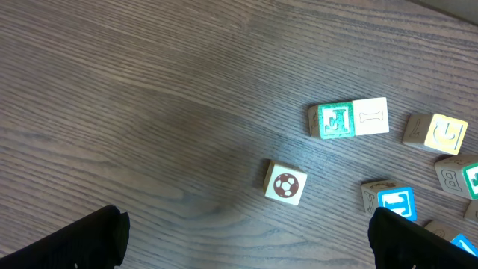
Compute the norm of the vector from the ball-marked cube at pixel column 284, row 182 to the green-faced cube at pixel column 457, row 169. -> 6.1 inches.
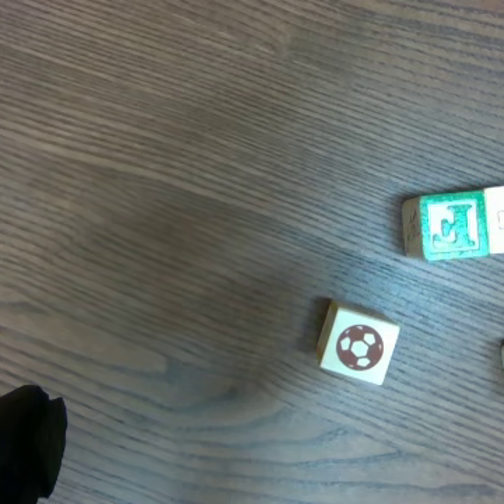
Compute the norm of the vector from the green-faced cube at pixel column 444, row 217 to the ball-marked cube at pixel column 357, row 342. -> 2.8 inches.
